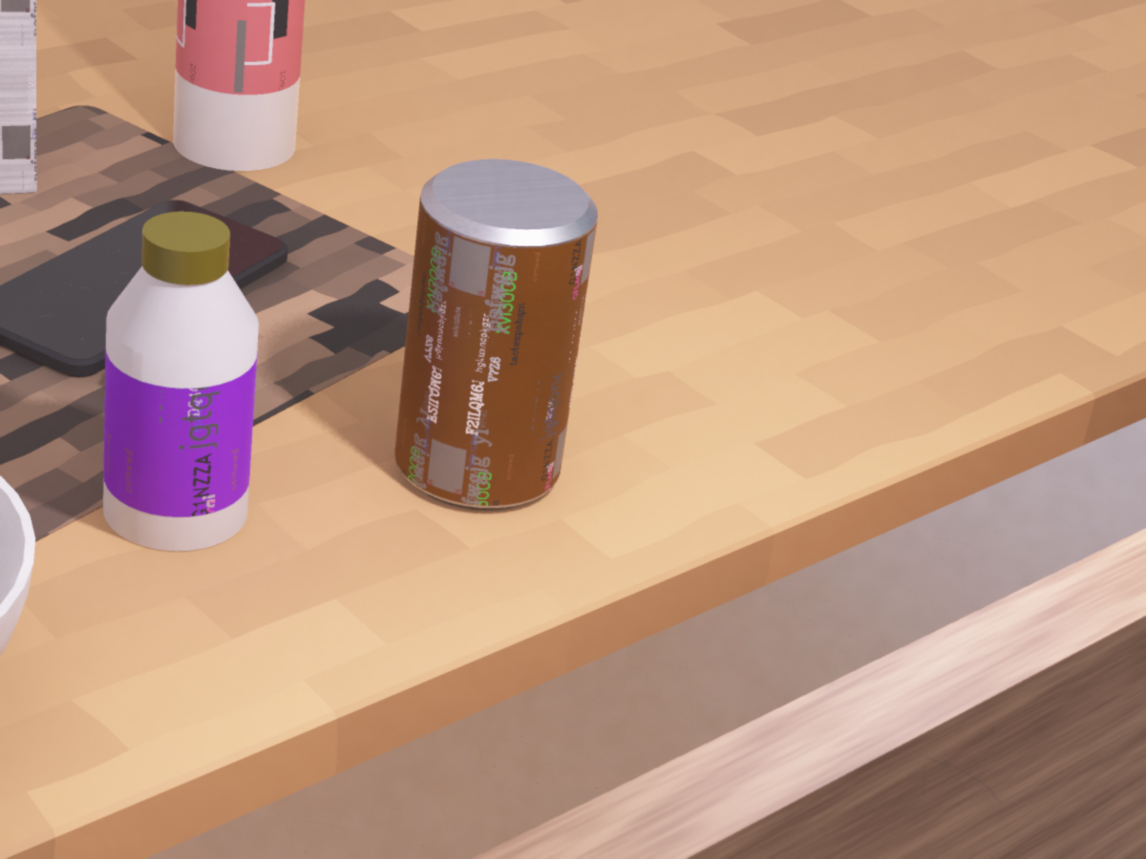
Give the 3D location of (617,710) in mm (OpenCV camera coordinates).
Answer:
(40, 254, 2022)

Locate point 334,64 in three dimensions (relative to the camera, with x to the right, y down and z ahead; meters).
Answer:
(-0.129, -0.197, 1.210)

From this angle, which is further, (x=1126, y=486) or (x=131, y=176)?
(x=1126, y=486)

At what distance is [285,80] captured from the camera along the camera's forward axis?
1.07m

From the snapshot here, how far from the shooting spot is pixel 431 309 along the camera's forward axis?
826mm

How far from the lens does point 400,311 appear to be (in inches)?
38.90

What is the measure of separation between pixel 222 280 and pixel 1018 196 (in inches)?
21.07

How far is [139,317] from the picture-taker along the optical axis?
0.78 meters

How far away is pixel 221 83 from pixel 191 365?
32.0 centimetres

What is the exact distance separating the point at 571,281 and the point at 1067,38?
0.67 metres

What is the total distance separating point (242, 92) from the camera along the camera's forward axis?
106.3 centimetres

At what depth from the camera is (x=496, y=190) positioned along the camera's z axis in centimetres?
82.6

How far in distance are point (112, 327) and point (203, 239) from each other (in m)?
0.05

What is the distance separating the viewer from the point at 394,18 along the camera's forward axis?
1.27 metres

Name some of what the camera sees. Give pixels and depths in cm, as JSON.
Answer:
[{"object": "can", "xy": [493, 332], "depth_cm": 81.9}]

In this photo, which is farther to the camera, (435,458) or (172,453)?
(435,458)

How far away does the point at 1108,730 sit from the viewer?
1.551 ft

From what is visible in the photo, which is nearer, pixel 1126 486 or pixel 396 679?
pixel 396 679
